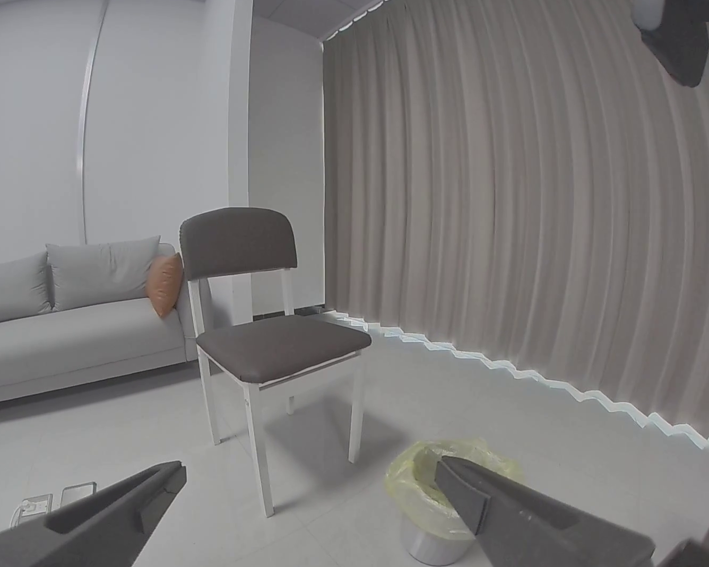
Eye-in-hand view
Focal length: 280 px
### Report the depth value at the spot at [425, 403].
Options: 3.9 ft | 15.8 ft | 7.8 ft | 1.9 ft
3.9 ft

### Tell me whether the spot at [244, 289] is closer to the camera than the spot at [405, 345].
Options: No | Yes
Yes

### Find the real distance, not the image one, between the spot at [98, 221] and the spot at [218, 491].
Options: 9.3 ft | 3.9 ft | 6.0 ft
6.0 ft

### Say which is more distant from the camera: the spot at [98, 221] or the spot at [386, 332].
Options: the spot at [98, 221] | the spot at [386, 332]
the spot at [386, 332]

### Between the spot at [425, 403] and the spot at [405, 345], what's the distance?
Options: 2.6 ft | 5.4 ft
2.6 ft

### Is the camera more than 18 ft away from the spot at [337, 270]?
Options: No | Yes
No

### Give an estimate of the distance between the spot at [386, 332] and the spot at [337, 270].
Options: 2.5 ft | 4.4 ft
2.5 ft

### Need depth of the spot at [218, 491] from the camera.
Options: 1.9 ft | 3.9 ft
1.9 ft

